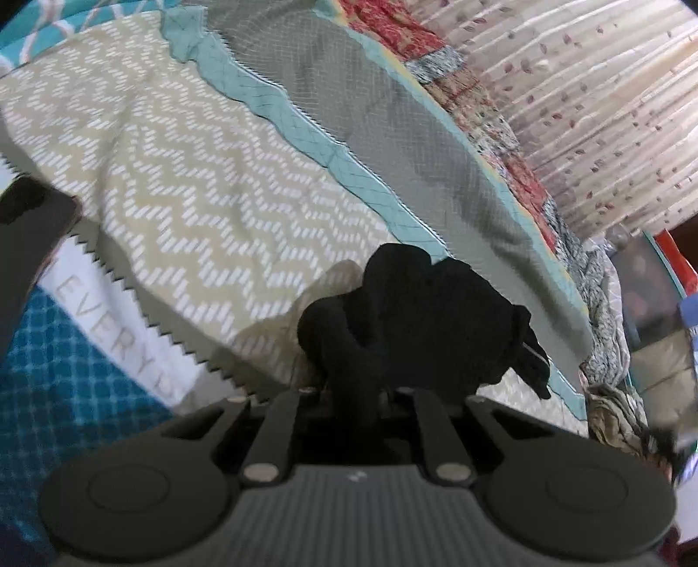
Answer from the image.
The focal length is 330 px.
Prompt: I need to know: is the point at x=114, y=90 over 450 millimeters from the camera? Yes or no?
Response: No.

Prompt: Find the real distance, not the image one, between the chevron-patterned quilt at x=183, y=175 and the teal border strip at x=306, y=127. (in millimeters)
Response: 218 millimeters.

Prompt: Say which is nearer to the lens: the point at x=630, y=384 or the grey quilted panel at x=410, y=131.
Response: The grey quilted panel at x=410, y=131.

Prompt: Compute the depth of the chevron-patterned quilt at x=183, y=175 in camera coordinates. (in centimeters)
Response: 22.8 centimeters.

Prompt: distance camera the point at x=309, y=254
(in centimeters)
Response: 28.6 centimeters.

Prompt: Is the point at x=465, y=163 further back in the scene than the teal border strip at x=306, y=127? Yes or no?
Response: Yes.

